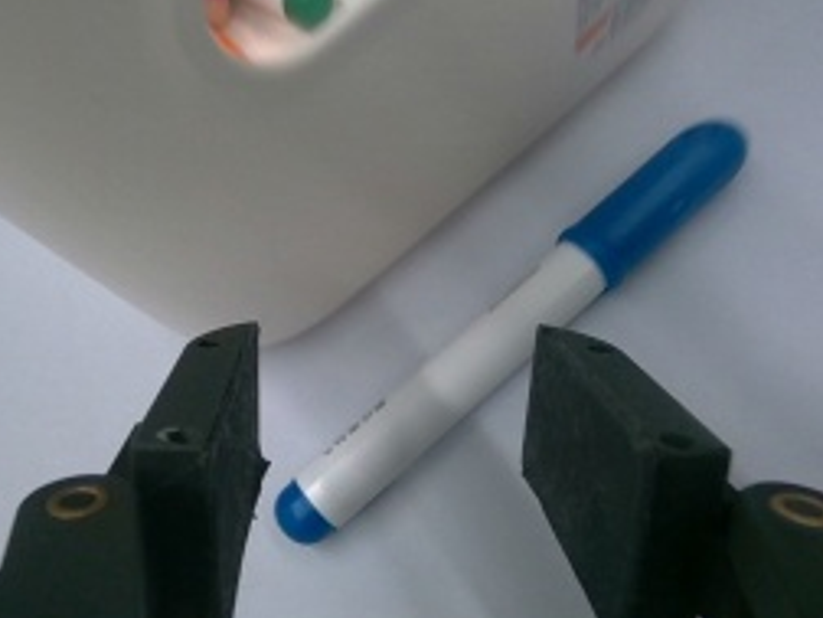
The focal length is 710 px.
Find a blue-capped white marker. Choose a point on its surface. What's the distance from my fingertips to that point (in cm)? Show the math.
Where the fingertips would meet: pixel (382, 368), depth: about 11.2 cm
Blue-capped white marker: pixel (501, 354), depth: about 15.8 cm
Ahead = object depth - fingertip depth = 15.8 - 11.2 = 4.6 cm
Right of the fingertips: about 3.0 cm
Down from the fingertips: about 0.0 cm
Straight-line distance = sqrt(ahead^2 + right^2 + down^2) = sqrt(4.6^2 + 3.0^2 + 0.0^2) = 5.5 cm
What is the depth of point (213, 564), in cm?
7.5
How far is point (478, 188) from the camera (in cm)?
18.5
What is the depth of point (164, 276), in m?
0.14
